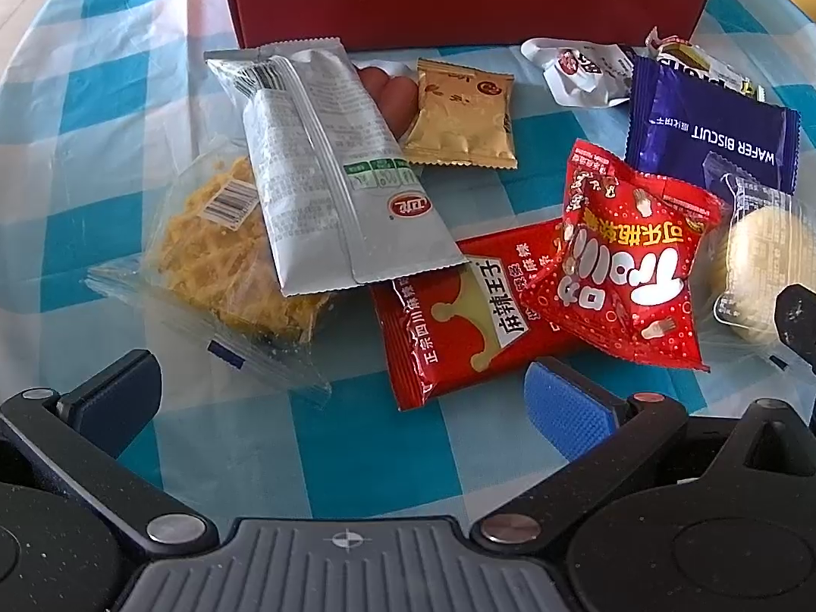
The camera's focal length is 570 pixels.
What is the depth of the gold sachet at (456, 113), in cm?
26.9
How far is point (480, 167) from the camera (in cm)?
25.9
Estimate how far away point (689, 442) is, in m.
0.08
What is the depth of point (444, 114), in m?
0.25
